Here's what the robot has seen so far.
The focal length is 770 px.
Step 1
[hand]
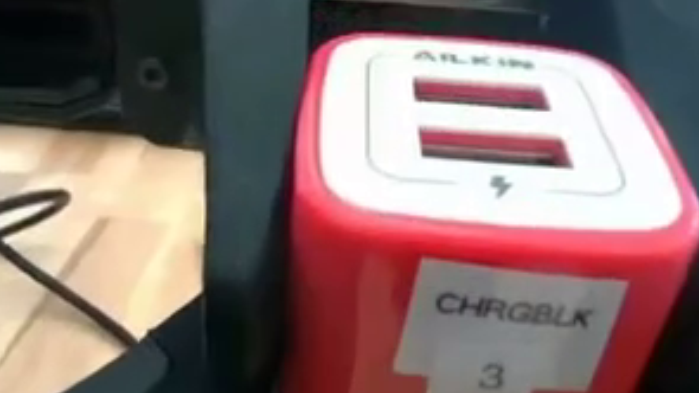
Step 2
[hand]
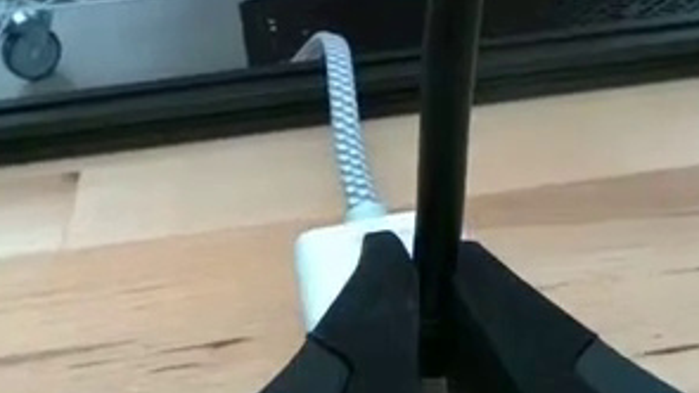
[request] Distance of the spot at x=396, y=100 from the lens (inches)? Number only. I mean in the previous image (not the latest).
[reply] 2.5
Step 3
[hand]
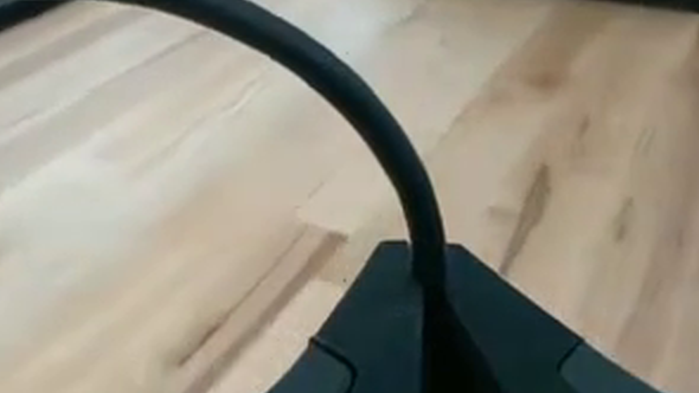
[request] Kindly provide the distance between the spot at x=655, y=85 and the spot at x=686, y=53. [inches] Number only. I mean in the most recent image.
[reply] 2.2
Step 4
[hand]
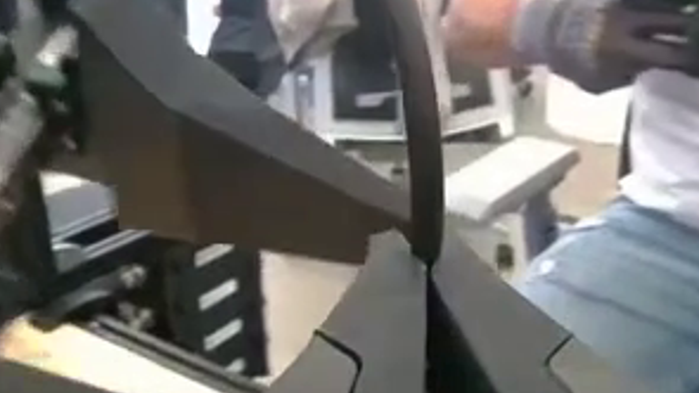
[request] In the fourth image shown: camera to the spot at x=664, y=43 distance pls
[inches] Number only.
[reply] 20.8
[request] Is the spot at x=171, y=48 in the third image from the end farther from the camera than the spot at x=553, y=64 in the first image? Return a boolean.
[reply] true
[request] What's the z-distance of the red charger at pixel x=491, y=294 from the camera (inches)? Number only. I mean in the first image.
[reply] 2.3
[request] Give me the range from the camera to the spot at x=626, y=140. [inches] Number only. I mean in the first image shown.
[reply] 2.5
